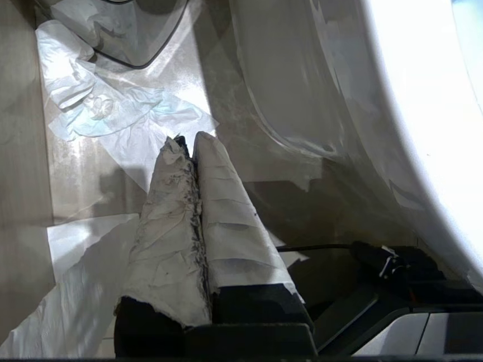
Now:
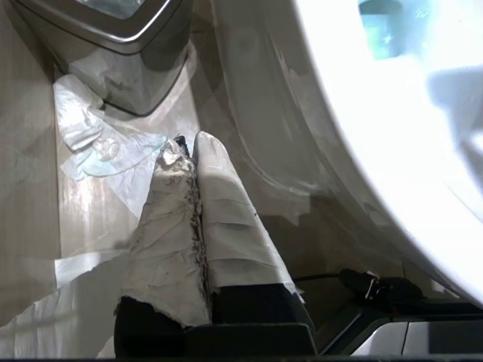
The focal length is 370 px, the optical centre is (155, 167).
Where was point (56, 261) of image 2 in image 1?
[48, 229]
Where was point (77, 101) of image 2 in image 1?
[64, 51]
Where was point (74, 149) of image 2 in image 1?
[62, 108]
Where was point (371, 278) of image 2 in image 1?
[387, 256]
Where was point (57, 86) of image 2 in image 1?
[39, 33]
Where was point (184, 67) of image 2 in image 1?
[187, 9]
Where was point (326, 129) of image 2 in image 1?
[378, 120]
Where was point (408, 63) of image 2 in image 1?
[464, 13]
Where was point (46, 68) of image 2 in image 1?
[24, 10]
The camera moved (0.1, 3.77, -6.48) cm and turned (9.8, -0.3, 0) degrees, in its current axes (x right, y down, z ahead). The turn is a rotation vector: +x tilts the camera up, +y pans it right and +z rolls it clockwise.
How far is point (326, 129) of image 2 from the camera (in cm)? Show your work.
In image 1: (378, 120)
Lens distortion: small
With the camera's turn undone = (378, 120) rotated by (-9.8, 0.3, 0) degrees = (379, 183)
Parallax in y = 183 - 129 = 54 px
Pixels from centre = 183 - 167 = 16 px
Depth = (focal length · move down - pixels from centre · move ahead) / parallax = (370 · 3.77 - 16 · (-6.48)) / 54 = (1394.9 - (-103.68)) / 54 = 1498.58 / 54 = 27.8 cm
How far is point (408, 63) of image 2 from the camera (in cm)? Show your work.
In image 1: (464, 13)
Lens distortion: small
With the camera's turn undone = (464, 13) rotated by (-9.8, 0.3, 0) degrees = (451, 82)
Parallax in x = 451 - 408 = 43 px
Pixels from centre = 451 - 155 = 296 px
Depth = (focal length · move right - pixels from centre · move ahead) / parallax = (370 · 0.1 - 296 · (-6.48)) / 43 = (37 - (-1918.08)) / 43 = 1955.08 / 43 = 45.5 cm
